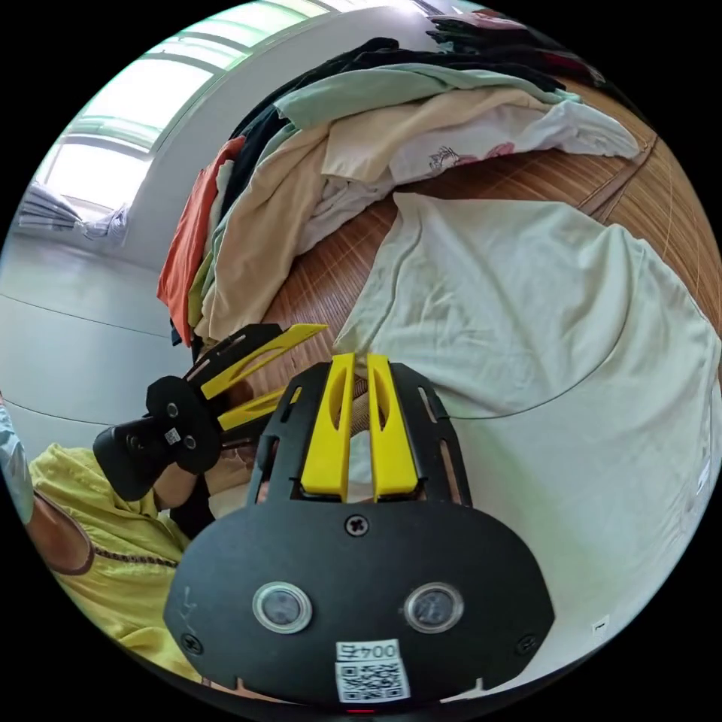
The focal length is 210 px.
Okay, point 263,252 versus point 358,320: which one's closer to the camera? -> point 358,320
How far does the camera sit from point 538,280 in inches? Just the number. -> 4.1
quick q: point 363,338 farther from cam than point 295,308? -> no
